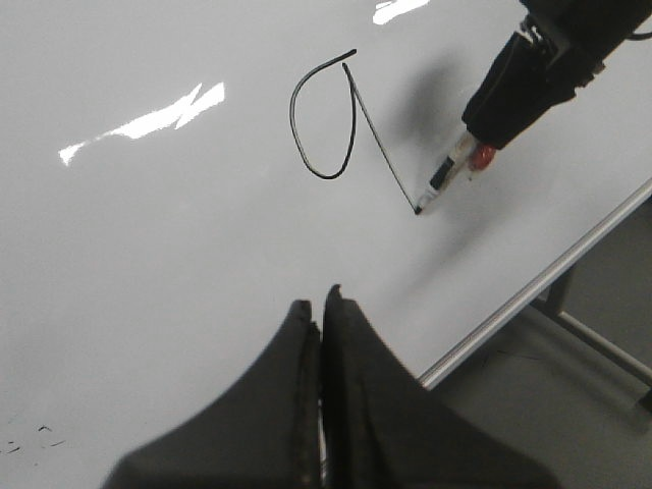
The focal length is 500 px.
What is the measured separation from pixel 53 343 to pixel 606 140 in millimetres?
548

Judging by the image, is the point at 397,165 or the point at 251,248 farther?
the point at 397,165

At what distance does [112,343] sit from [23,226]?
93 mm

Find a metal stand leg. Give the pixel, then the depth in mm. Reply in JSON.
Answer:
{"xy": [596, 341], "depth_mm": 1305}

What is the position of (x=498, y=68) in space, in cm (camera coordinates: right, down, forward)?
(12.2, -10.9, 35.8)

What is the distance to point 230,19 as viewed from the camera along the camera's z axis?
35.8 centimetres

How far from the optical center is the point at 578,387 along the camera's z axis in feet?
4.145

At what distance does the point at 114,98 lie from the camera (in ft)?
1.069

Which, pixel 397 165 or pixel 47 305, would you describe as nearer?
pixel 47 305

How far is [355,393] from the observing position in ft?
0.271

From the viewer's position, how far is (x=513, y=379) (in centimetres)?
128.9

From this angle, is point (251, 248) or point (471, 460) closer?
point (471, 460)

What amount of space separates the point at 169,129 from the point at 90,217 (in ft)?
0.255

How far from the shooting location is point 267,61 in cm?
37.3

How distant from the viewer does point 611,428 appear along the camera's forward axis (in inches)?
46.90

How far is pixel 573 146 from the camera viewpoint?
51.8 centimetres

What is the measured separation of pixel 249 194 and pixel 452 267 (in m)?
0.209

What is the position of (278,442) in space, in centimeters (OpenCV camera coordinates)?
(-0.6, 2.7, 6.3)
